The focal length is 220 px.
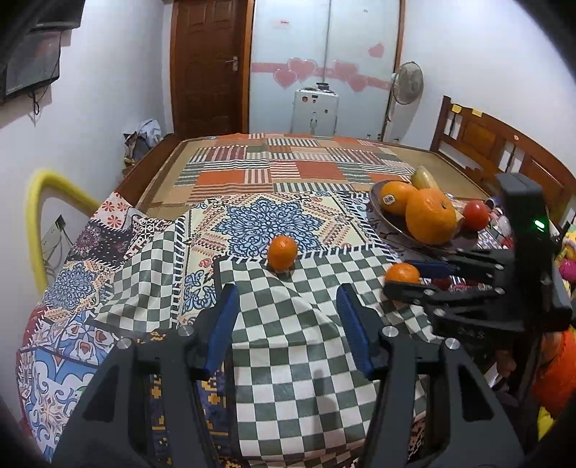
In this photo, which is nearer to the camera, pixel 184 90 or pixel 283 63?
pixel 283 63

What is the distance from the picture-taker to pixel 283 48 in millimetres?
1489

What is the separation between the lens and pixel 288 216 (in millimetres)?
300

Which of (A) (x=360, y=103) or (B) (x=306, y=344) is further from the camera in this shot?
(A) (x=360, y=103)

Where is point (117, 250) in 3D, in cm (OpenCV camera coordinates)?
(-35.2, 3.7, 35.5)

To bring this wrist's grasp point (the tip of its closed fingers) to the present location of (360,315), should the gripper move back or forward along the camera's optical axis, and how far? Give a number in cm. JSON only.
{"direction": "back", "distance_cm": 4.8}

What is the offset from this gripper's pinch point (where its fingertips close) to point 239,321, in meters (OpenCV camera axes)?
(-0.042, 0.041, 0.045)

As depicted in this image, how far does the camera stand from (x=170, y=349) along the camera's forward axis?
62 millimetres

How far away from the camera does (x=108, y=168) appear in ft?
3.66

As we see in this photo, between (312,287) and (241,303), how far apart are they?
7.0 cm

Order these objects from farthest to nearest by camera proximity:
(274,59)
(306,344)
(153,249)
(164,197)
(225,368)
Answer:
(274,59) > (164,197) > (153,249) > (306,344) > (225,368)

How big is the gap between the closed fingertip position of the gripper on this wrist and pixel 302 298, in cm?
6.1

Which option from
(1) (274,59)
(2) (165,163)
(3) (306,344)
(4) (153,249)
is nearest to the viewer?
(3) (306,344)

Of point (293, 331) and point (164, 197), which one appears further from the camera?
point (164, 197)

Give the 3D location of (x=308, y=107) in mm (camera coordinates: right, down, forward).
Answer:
(158, -1013, 1587)

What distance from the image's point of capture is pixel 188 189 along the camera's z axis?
70.5 centimetres

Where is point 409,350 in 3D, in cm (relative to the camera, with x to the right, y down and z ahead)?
(4.1, 4.0, 5.9)

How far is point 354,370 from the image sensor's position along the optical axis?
0.460 feet

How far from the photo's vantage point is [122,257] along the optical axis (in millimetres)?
340

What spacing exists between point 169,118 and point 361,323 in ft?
9.64

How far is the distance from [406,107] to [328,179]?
5.425ft

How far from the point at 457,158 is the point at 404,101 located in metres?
0.68

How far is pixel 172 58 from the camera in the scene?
1691 millimetres

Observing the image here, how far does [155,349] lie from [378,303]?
7.58 inches

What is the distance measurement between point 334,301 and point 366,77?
2.34 m

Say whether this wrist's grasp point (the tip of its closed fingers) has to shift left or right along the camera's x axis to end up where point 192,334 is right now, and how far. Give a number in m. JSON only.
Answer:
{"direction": "left", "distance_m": 0.036}

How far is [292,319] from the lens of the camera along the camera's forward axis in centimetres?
17.7
